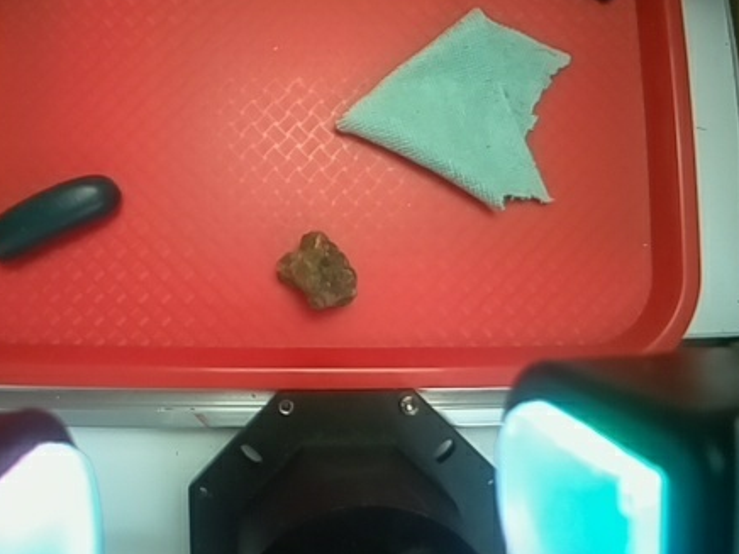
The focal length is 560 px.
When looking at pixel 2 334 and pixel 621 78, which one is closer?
pixel 2 334

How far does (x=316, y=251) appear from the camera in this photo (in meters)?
0.26

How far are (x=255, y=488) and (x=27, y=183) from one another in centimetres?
18.9

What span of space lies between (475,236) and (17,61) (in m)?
0.26

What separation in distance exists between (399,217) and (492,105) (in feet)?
0.25

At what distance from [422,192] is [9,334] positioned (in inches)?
8.81

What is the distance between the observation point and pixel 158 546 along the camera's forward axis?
273 millimetres

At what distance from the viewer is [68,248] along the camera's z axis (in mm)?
267

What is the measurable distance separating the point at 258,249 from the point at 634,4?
0.25m

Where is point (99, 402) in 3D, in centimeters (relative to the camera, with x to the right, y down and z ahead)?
(-13.5, 6.4, 26.8)

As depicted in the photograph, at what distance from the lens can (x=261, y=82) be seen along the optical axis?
281 mm

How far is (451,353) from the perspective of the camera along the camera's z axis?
290 millimetres

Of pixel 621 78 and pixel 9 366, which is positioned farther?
pixel 621 78

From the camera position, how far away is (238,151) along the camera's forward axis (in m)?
0.28

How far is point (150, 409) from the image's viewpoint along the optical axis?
10.68 inches

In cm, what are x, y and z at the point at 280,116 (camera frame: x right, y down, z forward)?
(-4.5, -8.3, 28.2)

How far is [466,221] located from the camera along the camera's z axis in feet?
0.97

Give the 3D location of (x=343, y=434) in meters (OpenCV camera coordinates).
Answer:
(-0.012, 0.074, 0.266)

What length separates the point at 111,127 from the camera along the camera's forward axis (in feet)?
0.89

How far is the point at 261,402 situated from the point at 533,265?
0.15 meters
